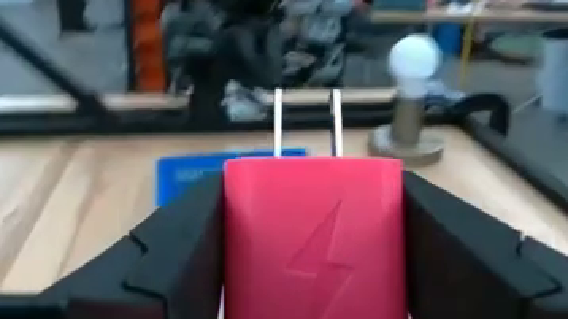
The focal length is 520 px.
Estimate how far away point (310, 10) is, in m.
2.246
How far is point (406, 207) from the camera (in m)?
0.090
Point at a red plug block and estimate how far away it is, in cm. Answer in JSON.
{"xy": [314, 243], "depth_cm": 8.8}
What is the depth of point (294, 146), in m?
0.680
